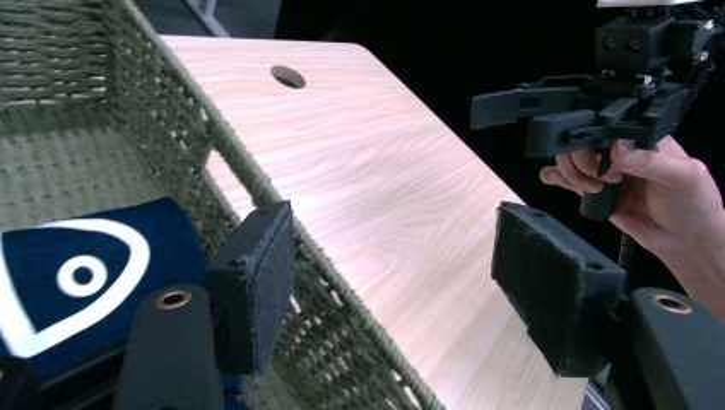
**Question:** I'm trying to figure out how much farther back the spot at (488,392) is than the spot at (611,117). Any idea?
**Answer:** 0.119 m

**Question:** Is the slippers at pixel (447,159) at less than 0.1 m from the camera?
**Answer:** I don't see any slippers in this image.

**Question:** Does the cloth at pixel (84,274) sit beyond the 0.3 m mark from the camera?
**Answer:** no

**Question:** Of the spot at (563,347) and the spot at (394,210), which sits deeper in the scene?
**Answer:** the spot at (394,210)

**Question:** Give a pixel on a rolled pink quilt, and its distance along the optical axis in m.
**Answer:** The camera can't see the rolled pink quilt from here.

